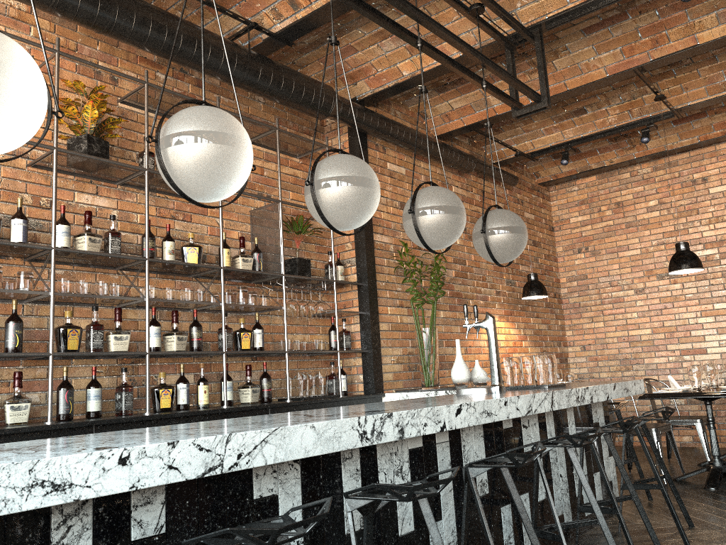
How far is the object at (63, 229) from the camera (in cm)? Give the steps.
Opposite edges: (63, 204), (63, 248)
True span ≈ 25.4 cm
Apparent span = 248 - 204 = 44 px
Focal length ≈ 630 px
Distance = focal length * true span / apparent span = 630 * 25.4 / 44 = 363.7 cm
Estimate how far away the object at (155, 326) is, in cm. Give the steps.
Opposite edges: (155, 307), (155, 351)
True span ≈ 28.4 cm
Apparent span = 351 - 307 = 44 px
Distance = focal length * true span / apparent span = 630 * 28.4 / 44 = 406.6 cm
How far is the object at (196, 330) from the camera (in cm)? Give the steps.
Opposite edges: (195, 308), (195, 351)
True span ≈ 28.8 cm
Apparent span = 351 - 308 = 43 px
Distance = focal length * true span / apparent span = 630 * 28.8 / 43 = 422.0 cm
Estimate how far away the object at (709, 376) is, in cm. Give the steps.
Opposite edges: (709, 361), (710, 388)
True span ≈ 23.6 cm
Apparent span = sqrt((710 - 709)^2 + (388 - 361)^2) = 27 px
Distance = focal length * true span / apparent span = 630 * 23.6 / 27 = 550.7 cm
